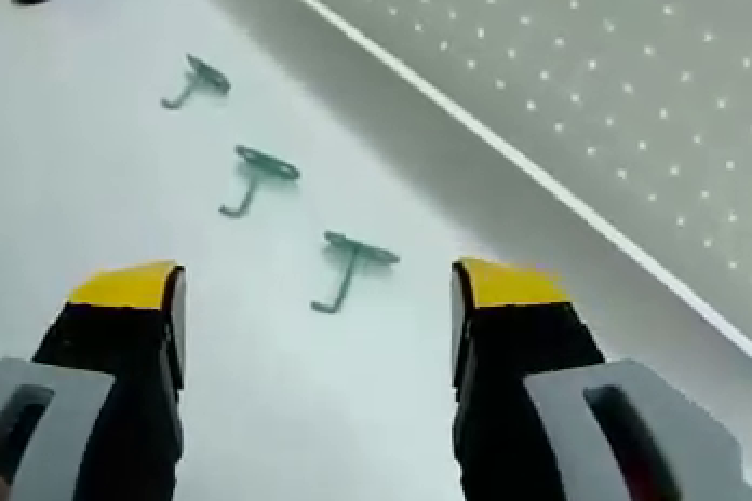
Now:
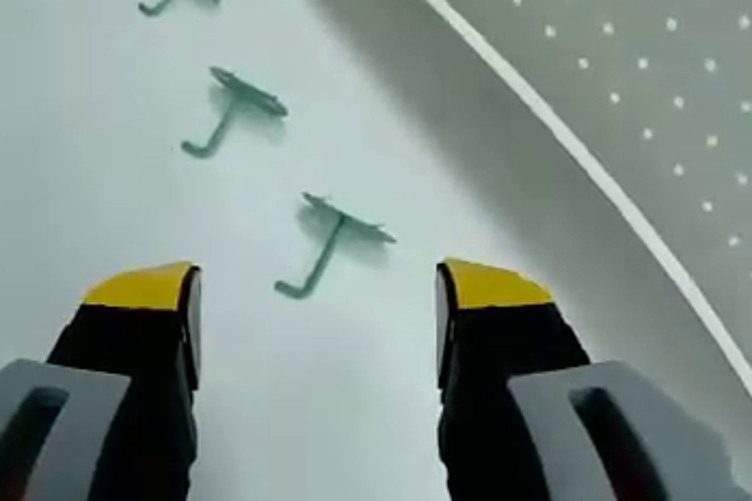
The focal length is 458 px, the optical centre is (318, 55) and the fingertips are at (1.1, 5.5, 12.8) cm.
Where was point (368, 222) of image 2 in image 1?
[379, 248]
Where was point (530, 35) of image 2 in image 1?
[516, 111]
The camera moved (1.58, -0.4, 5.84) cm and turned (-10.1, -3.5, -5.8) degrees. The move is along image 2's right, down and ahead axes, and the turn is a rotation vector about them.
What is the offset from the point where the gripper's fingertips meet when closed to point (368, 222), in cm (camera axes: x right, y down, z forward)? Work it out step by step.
Same point in image 1: (379, 248)
Lens distortion: too large to triangulate
Estimated depth ≈ 18.3 cm
Right of the camera ≈ 2.1 cm
Down from the camera ≈ 7.1 cm
Offset = (right, down, depth) − fingertips = (2.1, 7.1, 18.3) − (1.1, 5.5, 12.8) = (1.0, 1.6, 5.5) cm
Between the fingers? no
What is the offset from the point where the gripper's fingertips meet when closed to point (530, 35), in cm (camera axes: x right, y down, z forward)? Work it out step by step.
Same point in image 1: (516, 111)
Lens distortion: too large to triangulate
Estimated depth ≈ 23.4 cm
Right of the camera ≈ 11.7 cm
Down from the camera ≈ -1.1 cm
Offset = (right, down, depth) − fingertips = (11.7, -1.1, 23.4) − (1.1, 5.5, 12.8) = (10.6, -6.6, 10.6) cm
Between the fingers? no
